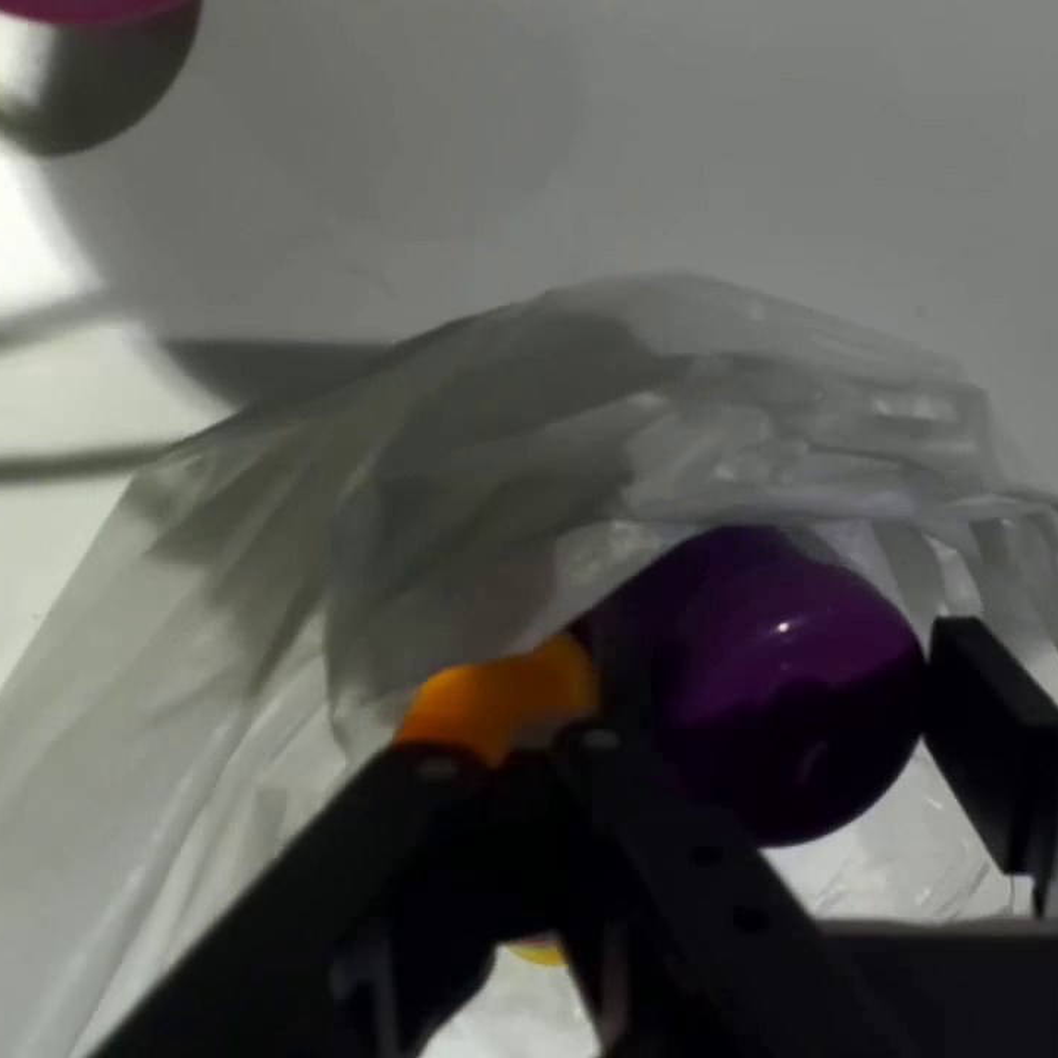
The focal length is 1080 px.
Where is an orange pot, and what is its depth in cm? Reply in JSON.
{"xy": [504, 698], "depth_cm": 14.1}
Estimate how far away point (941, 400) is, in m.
0.211
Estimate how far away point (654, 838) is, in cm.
9.9
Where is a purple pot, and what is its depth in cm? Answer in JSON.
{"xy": [789, 663], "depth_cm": 15.7}
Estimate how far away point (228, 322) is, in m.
0.181
